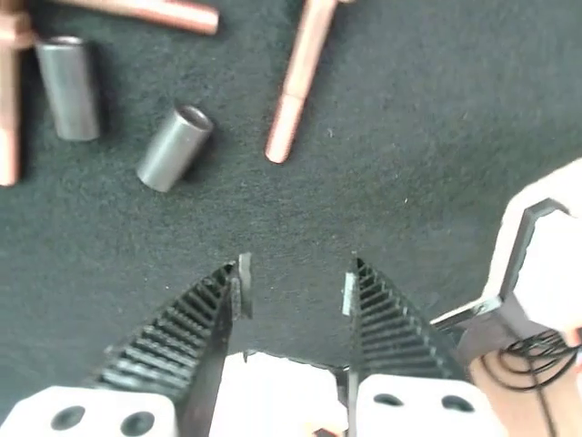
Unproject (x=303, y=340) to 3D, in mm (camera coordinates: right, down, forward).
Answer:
(12, 74, 238)

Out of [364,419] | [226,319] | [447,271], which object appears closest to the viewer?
[364,419]

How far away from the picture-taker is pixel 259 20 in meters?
0.144

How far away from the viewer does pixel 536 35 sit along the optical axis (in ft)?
0.476

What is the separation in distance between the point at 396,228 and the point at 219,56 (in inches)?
4.28

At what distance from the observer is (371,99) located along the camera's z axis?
15.9 centimetres

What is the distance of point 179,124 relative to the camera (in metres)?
0.156

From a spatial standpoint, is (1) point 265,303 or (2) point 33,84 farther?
(1) point 265,303

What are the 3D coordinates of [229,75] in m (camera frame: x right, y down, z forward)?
(-0.020, -0.051, 0.154)

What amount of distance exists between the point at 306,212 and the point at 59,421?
5.22 inches

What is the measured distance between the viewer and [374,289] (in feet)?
0.386

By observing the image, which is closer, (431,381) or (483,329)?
(431,381)

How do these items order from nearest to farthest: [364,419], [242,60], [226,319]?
[364,419], [226,319], [242,60]

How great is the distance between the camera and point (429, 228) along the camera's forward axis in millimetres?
194

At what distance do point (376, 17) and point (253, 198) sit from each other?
3.43 inches

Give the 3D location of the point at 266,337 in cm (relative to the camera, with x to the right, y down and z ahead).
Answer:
(-0.9, 7.1, 23.7)

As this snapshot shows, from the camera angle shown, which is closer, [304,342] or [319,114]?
[319,114]

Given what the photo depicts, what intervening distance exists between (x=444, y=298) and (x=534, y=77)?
4.57 inches

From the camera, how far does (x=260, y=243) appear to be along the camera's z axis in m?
0.199

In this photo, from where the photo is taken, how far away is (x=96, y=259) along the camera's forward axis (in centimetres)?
20.7

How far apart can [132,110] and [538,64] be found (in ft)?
0.504

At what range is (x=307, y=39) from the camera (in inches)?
5.40

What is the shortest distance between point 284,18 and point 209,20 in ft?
0.084
